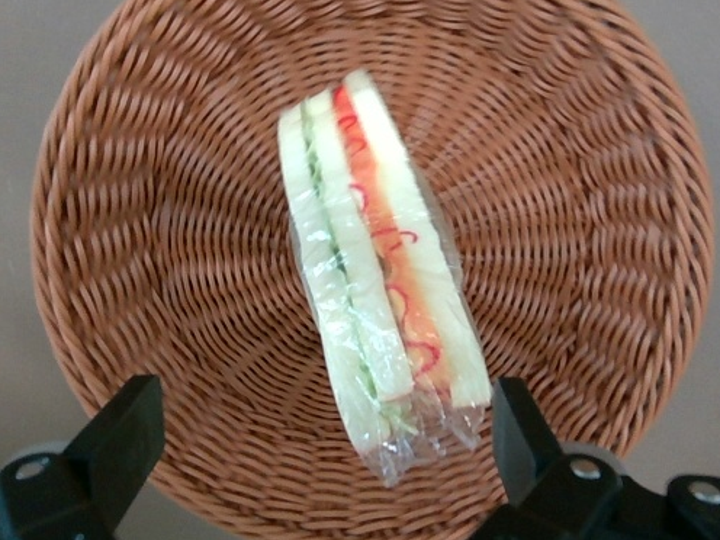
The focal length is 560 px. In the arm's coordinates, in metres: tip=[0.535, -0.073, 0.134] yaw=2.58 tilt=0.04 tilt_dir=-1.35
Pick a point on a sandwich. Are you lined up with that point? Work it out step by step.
Sandwich: at (379, 269)
Spot straight below the gripper: (337, 359)
Error right in the image ≈ 0.014 m
Error up in the image ≈ 0.025 m
Image right, in the arm's axes = (cos(yaw), sin(yaw)) = (cos(2.58), sin(2.58)) = (-0.846, 0.533)
Image up, in the arm's axes = (-sin(yaw), cos(yaw)) = (-0.533, -0.846)
Move = error right · image right + error up · image up = 0.014 · (-0.846, 0.533) + 0.025 · (-0.533, -0.846) = (-0.025, -0.014) m
New position = tip + move = (0.535, -0.073) + (-0.025, -0.014) = (0.510, -0.087) m
Length of the move = √((-0.025)² + (-0.014)²) = 0.029 m
Lined up (within 0.02 m)? 0.029 ≥ 0.02, so no
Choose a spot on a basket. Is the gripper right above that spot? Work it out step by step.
Basket: at (166, 140)
Spot straight below the gripper: (337, 359)
Error right in the image ≈ -0.091 m
Error up in the image ≈ 0.069 m
Image right, in the arm's axes = (cos(yaw), sin(yaw)) = (cos(2.58), sin(2.58)) = (-0.846, 0.533)
Image up, in the arm's axes = (-sin(yaw), cos(yaw)) = (-0.533, -0.846)
Move = error right · image right + error up · image up = -0.091 · (-0.846, 0.533) + 0.069 · (-0.533, -0.846) = (0.040, -0.107) m
New position = tip + move = (0.535, -0.073) + (0.040, -0.107) = (0.575, -0.180) m
Length of the move = √(0.040² + (-0.107)²) = 0.114 m
Lined up (within 0.02 m)? 0.114 ≥ 0.02, so no
